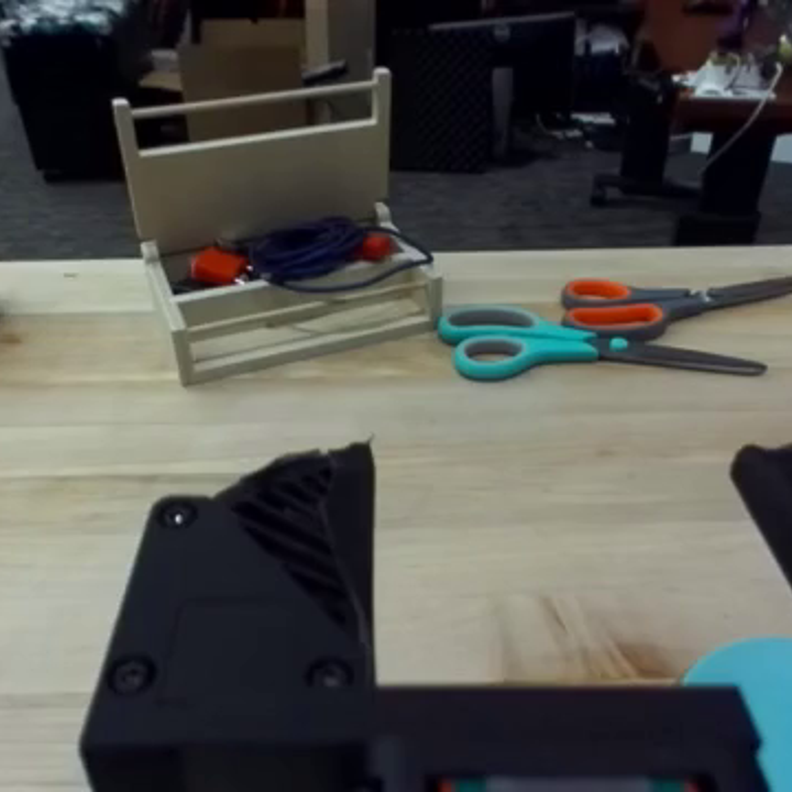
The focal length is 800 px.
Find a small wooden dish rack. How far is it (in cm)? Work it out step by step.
Position in the image: (232, 188)
Edges: (141, 244), (386, 190)
Size in pixels = sqrt((386 - 141)^2 + (244 - 190)^2) = 251 px
Actual size ≈ 18.3 cm
Depth = focal length * actual size / size in pixels = 800 * 18.3 / 251 = 58.3 cm
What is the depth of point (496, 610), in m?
0.366
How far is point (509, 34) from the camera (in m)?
3.083
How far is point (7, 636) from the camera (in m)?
0.359
